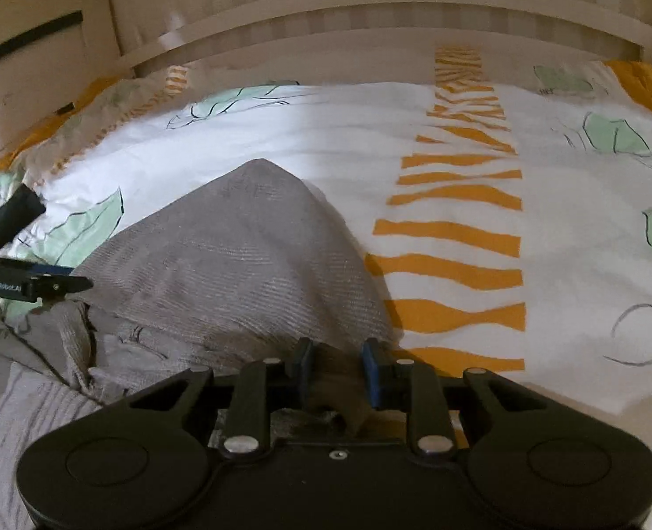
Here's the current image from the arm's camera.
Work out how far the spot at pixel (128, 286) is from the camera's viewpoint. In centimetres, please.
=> Around 18.5 cm.
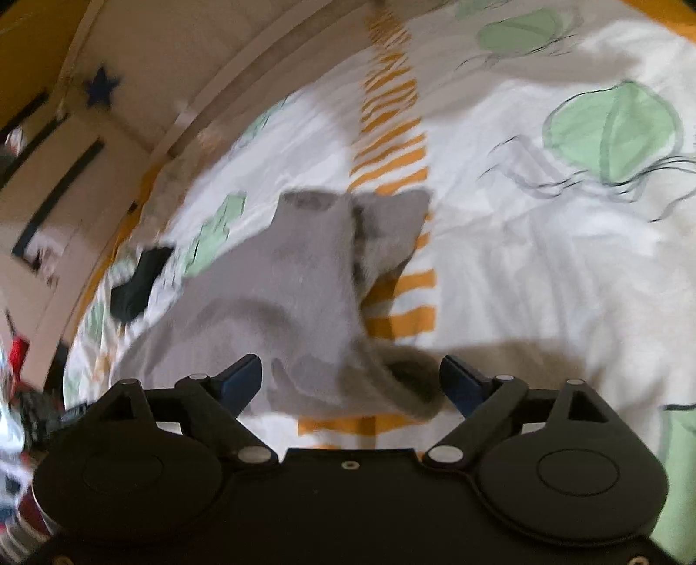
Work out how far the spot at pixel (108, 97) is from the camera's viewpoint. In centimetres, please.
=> Around 103.6 cm.
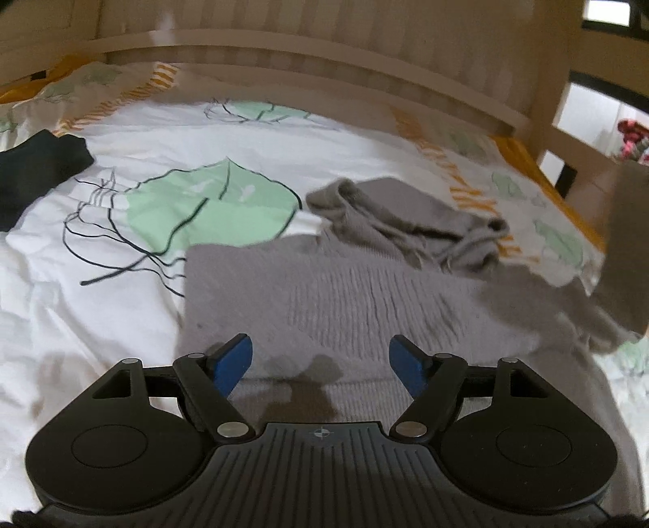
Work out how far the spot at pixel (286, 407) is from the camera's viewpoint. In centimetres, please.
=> Around 16.1 cm.
